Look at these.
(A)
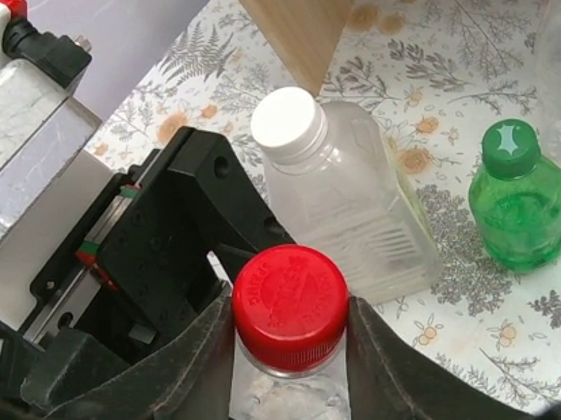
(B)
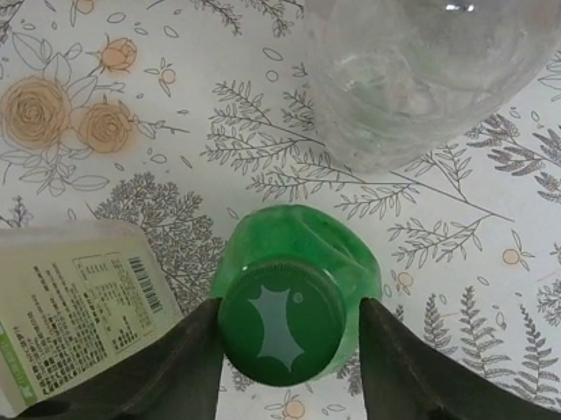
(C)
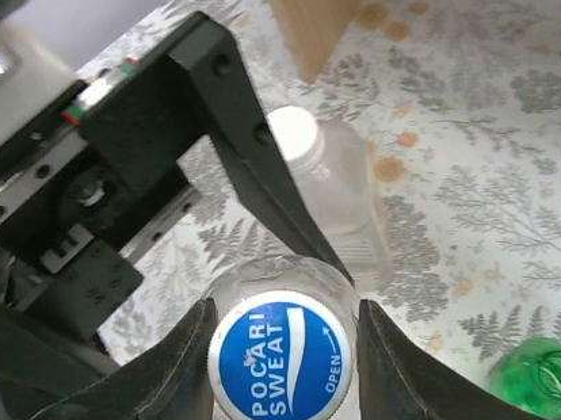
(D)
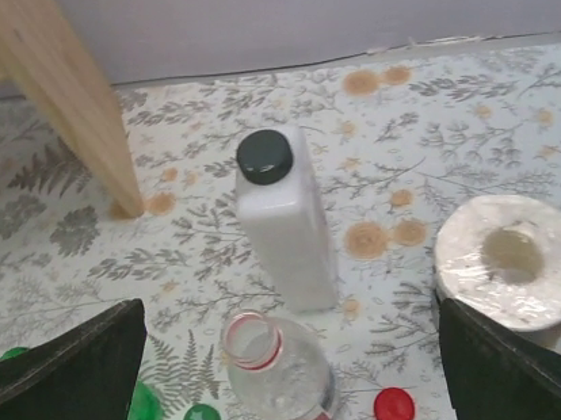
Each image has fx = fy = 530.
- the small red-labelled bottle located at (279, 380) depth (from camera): 11.9 in
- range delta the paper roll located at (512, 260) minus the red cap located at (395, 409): -2.2 in
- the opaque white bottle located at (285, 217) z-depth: 13.3 in
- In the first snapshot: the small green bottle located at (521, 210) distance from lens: 13.0 in
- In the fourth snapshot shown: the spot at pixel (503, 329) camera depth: 4.5 in
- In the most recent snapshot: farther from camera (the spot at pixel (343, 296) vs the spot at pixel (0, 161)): The spot at pixel (0, 161)
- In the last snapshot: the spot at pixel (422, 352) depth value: 16.6 in
